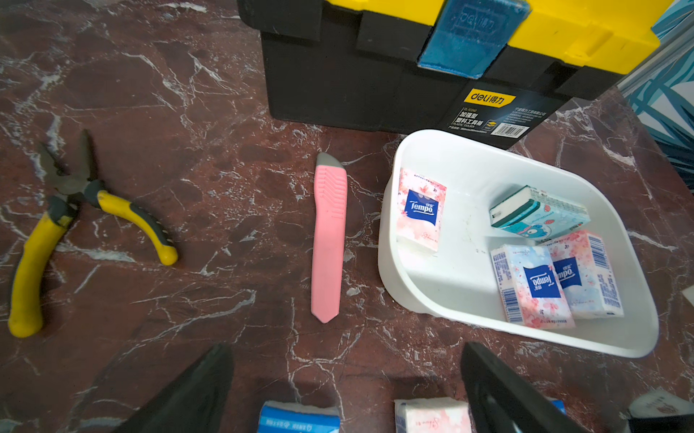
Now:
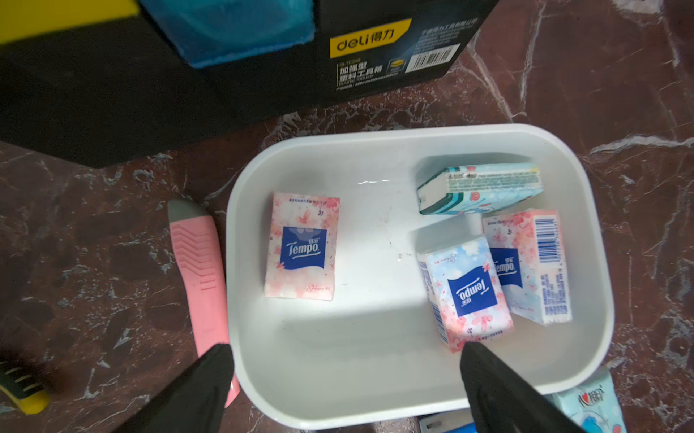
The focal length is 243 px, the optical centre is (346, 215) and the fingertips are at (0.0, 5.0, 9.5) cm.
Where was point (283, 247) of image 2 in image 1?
[408, 202]
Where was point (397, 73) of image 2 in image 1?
[486, 132]
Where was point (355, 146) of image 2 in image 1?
[471, 152]
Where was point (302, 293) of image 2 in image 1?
[418, 237]
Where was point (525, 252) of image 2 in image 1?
[582, 258]
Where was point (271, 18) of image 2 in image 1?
[473, 57]
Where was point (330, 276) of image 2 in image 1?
[438, 234]
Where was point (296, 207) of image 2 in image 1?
[419, 181]
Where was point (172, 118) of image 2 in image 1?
[357, 99]
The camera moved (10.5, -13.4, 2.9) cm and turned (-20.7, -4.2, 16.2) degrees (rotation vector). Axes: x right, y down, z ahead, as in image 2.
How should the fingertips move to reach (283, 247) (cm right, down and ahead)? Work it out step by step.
Same point in image 1: (408, 202)
Lens distortion: small
With the camera's turn undone = (408, 202) rotated by (20.7, 4.2, -16.2) degrees = (415, 85)
Disparity in y = 85 - 247 = -162 px
Pixels from centre = 85 - 215 = -130 px
Depth = (focal length · move down - pixels from centre · move ahead) / disparity = (243 · (-13.4) - (-130) · 2.9) / (-162) = (-3256.2 - (-377)) / (-162) = -2879.2 / (-162) = 17.8 cm
Right of the camera = (x - centre x) · depth / focal length = (283 - 346) · 17.8 / 243 = -4.6 cm
Down from the camera = (y - centre y) · depth / focal length = (247 - 215) · 17.8 / 243 = 2.3 cm
Offset = (right, down, depth) - fingertips = (-4.6, 2.3, 17.8) - (0.0, 5.0, 9.5) = (-4.6, -2.7, 8.3) cm
Between the fingers? no
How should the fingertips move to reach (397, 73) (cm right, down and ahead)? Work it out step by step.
Same point in image 1: (486, 132)
Lens distortion: small
With the camera's turn undone = (486, 132) rotated by (20.7, 4.2, -16.2) degrees = (500, -50)
Disparity in y = -50 - 73 = -123 px
Pixels from centre = -50 - 215 = -265 px
Depth = (focal length · move down - pixels from centre · move ahead) / disparity = (243 · (-13.4) - (-265) · 2.9) / (-123) = (-3256.2 - (-768.5)) / (-123) = -2487.7 / (-123) = 20.2 cm
Right of the camera ≈ 4.2 cm
Down from the camera ≈ -11.1 cm
Offset = (right, down, depth) - fingertips = (4.2, -11.1, 20.2) - (0.0, 5.0, 9.5) = (4.2, -16.1, 10.7) cm
Between the fingers? no
